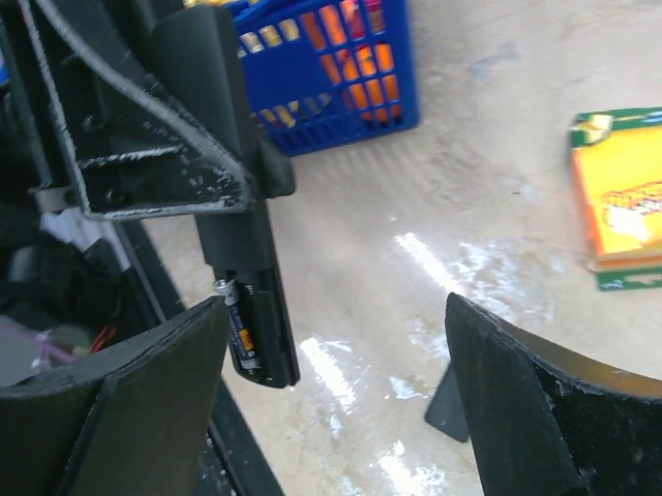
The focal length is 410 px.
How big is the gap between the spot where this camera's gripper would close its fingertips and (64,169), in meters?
0.128

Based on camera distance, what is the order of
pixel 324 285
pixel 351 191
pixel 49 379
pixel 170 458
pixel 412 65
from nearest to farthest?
pixel 49 379
pixel 170 458
pixel 412 65
pixel 324 285
pixel 351 191

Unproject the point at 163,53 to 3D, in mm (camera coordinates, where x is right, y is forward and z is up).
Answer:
(-64, 147, 73)

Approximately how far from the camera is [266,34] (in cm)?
31.8

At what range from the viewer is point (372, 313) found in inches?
15.13

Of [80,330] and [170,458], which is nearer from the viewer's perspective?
[170,458]

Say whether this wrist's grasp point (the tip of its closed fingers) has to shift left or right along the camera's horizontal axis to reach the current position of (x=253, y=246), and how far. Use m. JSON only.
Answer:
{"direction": "left", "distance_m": 0.031}

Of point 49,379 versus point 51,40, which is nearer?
point 49,379

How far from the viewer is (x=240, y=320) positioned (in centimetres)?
17.4

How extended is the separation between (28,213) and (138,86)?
0.571 feet

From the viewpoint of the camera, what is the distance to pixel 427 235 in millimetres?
393

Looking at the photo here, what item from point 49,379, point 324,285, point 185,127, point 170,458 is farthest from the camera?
point 324,285

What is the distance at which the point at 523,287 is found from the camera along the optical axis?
0.346 metres

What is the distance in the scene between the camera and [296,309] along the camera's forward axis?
0.414m

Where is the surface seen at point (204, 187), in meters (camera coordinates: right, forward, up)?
(-0.048, 0.145, 0.024)

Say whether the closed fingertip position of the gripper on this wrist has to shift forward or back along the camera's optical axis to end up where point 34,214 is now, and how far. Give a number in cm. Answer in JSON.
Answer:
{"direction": "forward", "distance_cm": 11.2}

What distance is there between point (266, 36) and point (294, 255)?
21.0 cm

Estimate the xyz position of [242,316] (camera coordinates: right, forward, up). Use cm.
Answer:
(-4.1, 17.4, -2.7)

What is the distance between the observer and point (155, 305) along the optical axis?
484 mm

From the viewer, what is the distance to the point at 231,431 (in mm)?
392

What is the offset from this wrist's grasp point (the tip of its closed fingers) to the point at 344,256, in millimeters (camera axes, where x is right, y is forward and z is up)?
(7, 266, 15)

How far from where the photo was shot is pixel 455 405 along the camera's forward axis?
328mm

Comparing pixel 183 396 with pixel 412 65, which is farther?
pixel 412 65

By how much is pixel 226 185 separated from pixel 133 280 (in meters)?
0.423

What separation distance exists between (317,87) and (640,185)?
271mm

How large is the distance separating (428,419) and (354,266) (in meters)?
0.156

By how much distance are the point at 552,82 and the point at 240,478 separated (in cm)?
48.9
